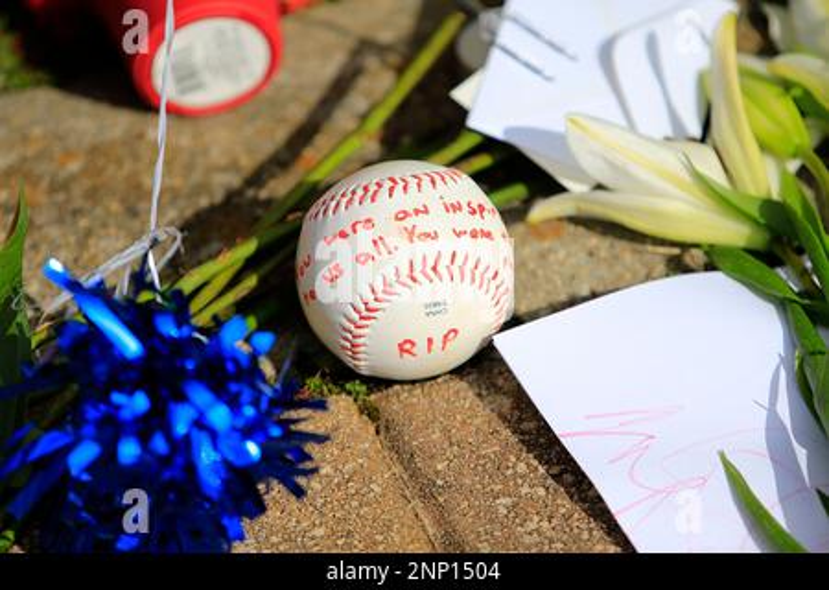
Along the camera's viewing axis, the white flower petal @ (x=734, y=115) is 60.1 centimetres out.
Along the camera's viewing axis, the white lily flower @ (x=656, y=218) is 59.9 centimetres out.
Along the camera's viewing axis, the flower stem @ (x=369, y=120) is 64.1 centimetres out.
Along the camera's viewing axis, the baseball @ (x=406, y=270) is 53.9 centimetres out.
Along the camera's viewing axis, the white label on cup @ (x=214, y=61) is 67.4 centimetres out.
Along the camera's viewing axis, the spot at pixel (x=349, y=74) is 73.1 centimetres out.
